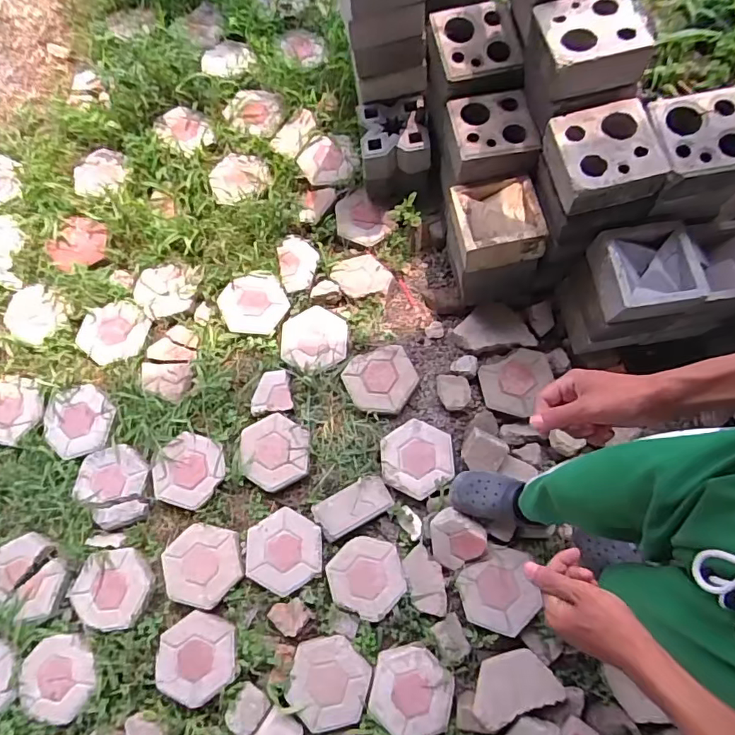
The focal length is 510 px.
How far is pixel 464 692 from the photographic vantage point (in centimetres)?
125.3

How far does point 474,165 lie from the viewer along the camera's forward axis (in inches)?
49.83

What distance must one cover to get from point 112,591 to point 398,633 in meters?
0.76

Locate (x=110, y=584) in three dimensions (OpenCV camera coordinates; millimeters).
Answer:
(-677, 573, 1335)

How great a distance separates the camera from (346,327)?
4.988ft

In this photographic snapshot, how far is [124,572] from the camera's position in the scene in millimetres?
1345

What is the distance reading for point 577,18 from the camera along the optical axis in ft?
3.62

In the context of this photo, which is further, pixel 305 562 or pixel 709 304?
pixel 305 562

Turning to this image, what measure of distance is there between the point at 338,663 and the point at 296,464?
0.51 m

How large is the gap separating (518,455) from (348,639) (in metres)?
0.65

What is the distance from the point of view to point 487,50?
126.0 centimetres

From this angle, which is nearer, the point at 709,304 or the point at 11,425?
the point at 709,304

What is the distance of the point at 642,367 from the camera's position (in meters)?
1.42

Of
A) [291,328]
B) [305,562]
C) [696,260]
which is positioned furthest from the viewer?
[291,328]

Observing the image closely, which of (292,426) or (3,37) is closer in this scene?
(292,426)

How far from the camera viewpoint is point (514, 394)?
55.22 inches

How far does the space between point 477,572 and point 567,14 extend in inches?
51.91

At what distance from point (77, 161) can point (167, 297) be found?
60.8 centimetres

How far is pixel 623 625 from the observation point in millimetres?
467

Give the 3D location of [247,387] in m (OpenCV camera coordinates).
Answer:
(-0.355, 0.059, 1.490)

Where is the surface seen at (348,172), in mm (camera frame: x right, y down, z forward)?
(-61, -636, 1654)

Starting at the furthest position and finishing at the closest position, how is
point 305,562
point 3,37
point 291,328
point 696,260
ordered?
point 3,37 → point 291,328 → point 305,562 → point 696,260

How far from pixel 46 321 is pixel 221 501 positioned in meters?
0.76
